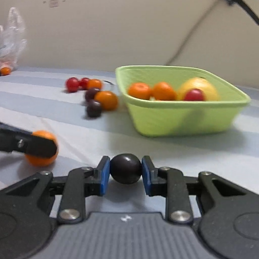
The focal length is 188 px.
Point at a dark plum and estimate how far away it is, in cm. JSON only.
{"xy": [125, 172], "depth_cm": 12.6}
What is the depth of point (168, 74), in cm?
33.3
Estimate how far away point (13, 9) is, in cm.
49.6
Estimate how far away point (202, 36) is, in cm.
41.4
